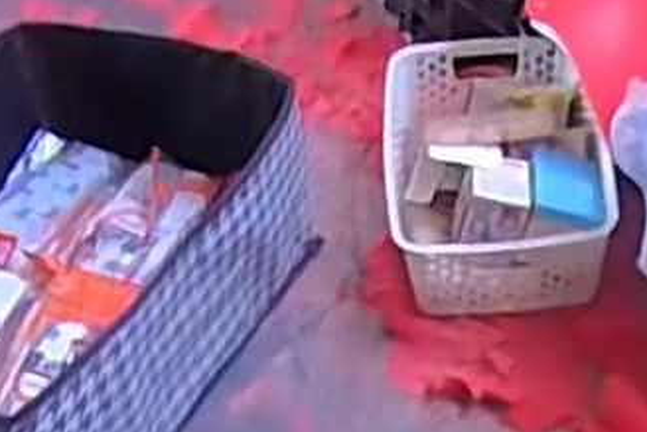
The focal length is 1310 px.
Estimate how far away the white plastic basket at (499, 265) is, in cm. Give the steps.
Opposite edges: (500, 37), (499, 314)
Real size ≈ 25.9 cm
Size in pixels = √((500 - 499)² + (314 - 37)²) = 277 px
Distance = focal length × real size / size in pixels = 1310 × 25.9 / 277 = 122.5 cm
